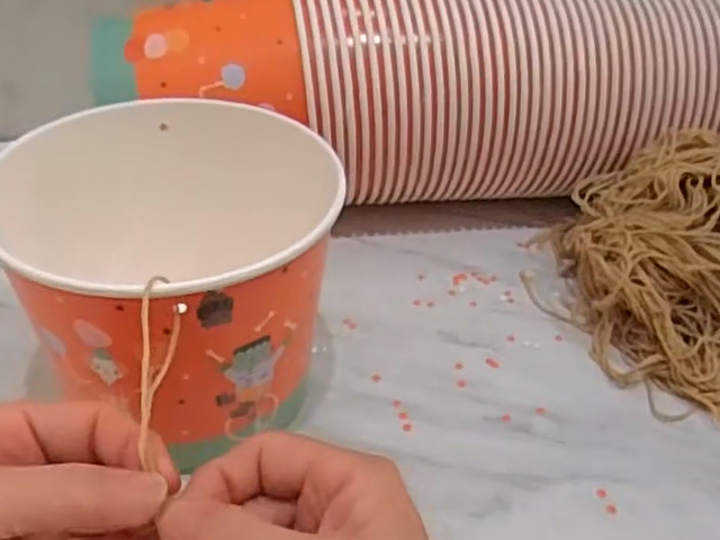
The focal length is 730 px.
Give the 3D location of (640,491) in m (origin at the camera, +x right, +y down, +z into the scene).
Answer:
(0.145, 0.115, 0.375)

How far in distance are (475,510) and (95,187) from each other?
0.861ft

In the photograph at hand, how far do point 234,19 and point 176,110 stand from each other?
10.3cm

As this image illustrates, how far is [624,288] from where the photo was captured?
43.4 cm

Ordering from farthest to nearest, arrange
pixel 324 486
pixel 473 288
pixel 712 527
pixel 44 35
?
pixel 44 35
pixel 473 288
pixel 712 527
pixel 324 486

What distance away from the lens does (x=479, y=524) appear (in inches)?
14.04

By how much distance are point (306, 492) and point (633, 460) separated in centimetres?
21.7

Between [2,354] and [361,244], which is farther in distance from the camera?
[361,244]

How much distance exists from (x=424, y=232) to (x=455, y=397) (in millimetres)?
162

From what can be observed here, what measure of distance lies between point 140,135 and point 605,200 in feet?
0.981

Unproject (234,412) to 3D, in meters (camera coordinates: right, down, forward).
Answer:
(-0.060, 0.068, 0.349)

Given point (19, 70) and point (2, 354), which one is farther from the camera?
point (19, 70)

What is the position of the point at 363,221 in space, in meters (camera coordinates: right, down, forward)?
(0.003, -0.037, 0.552)

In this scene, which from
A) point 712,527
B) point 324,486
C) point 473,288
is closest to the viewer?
point 324,486

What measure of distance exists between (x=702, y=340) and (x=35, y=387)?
0.386m

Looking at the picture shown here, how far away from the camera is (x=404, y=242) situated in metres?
0.532

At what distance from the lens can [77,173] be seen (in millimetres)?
390

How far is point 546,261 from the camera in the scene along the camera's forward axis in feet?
1.725

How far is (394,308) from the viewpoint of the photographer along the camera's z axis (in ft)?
1.572

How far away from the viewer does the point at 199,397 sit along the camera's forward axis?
0.334 metres

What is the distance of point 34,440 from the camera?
25.6 cm

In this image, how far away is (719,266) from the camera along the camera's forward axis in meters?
0.428

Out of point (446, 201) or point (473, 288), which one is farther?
point (446, 201)
